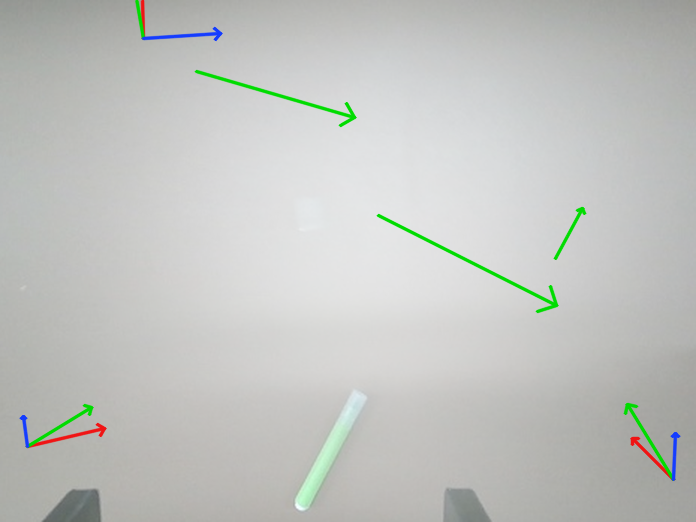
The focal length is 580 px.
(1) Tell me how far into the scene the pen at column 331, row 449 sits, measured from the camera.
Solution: Roughly 553 millimetres.
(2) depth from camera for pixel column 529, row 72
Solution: Roughly 523 millimetres.
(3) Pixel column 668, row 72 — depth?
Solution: Roughly 517 millimetres.
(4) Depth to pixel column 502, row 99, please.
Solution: Roughly 526 millimetres.
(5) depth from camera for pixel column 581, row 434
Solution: Roughly 544 millimetres.
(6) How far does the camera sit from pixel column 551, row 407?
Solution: Roughly 544 millimetres.
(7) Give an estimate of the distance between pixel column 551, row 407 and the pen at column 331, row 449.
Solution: Roughly 209 millimetres.
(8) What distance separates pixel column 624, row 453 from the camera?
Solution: Roughly 543 millimetres.
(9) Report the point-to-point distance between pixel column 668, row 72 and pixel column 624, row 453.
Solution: Roughly 341 millimetres.
